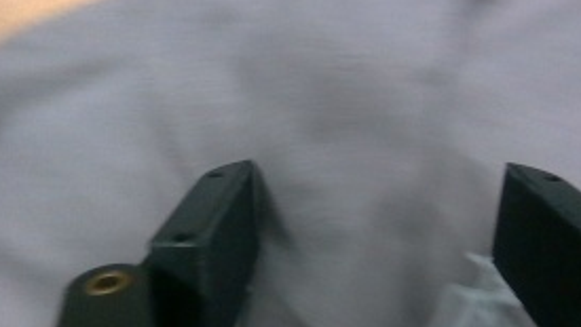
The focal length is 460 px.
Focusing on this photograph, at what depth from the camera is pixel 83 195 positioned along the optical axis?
0.115 meters

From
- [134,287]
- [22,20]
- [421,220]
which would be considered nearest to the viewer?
[134,287]

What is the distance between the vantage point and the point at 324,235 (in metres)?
0.109

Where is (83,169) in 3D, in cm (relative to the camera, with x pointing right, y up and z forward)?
(-5.1, -0.2, 11.8)

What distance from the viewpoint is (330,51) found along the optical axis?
138 mm

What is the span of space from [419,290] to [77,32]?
11.7 centimetres

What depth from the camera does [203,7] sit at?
14.3cm

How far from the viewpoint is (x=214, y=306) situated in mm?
73

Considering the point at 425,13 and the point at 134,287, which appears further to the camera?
the point at 425,13

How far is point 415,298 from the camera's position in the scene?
4.25 inches

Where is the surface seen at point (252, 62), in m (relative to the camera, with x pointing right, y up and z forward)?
(-0.011, 0.029, 0.134)

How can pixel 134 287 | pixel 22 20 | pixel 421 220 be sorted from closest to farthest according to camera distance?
pixel 134 287
pixel 421 220
pixel 22 20

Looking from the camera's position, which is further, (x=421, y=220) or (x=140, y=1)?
(x=140, y=1)

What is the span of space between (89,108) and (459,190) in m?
0.100

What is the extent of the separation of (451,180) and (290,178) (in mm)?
45

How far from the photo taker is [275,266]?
0.095 metres

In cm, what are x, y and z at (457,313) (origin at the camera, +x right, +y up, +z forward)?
(4.0, -3.6, 10.7)

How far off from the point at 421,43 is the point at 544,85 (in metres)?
0.040

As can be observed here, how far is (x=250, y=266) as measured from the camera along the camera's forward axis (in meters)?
0.091

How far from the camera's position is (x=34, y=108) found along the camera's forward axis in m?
0.125

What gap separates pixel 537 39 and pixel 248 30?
0.306 feet

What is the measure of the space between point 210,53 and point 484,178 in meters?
0.085

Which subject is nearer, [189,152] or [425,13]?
[189,152]
